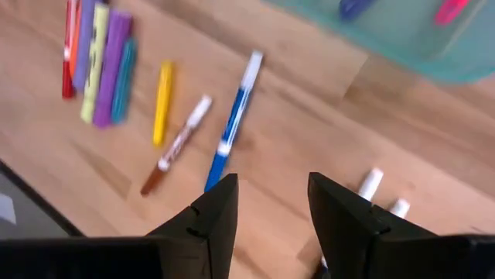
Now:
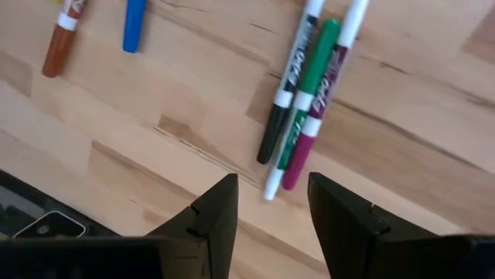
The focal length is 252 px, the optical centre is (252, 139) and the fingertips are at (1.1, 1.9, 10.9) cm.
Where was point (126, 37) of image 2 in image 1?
[210, 175]
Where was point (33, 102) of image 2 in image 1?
[127, 204]
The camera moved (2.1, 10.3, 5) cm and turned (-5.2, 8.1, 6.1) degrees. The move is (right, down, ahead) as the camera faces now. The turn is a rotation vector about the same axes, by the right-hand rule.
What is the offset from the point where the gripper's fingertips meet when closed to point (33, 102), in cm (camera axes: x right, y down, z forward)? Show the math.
Match in image 1: (127, 204)
Lens distortion: small
With the camera's turn undone = (127, 204) rotated by (5.2, -8.1, -6.1) degrees = (90, 200)
Shift in y = 200 - 102 = 98 px
Pixels from centre = 200 - 139 = 61 px
Depth = (focal length * move down - pixels from centre * move ahead) / shift = (252 * 10.3 - 61 * 5) / 98 = (2595.6 - 305) / 98 = 2290.6 / 98 = 23.4 cm
Right of the camera: about -20.6 cm
Down from the camera: about -3.5 cm
From the fingertips = (right, down, depth) - fingertips = (-20.6, -3.5, 23.4) - (1.1, 1.9, 10.9) = (-21.7, -5.4, 12.5) cm
Between the fingers? no
